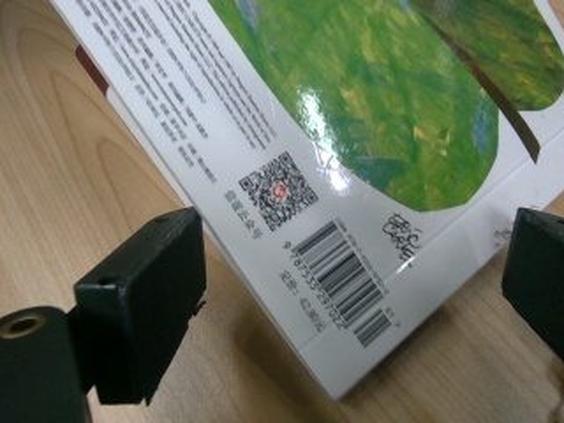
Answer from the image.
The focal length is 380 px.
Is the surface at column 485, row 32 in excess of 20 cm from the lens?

nope

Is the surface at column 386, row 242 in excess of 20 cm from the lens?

nope

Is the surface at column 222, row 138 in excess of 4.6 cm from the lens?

yep

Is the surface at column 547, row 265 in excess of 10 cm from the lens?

nope

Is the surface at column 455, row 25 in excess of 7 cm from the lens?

yep

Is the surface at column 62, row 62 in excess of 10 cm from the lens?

yep

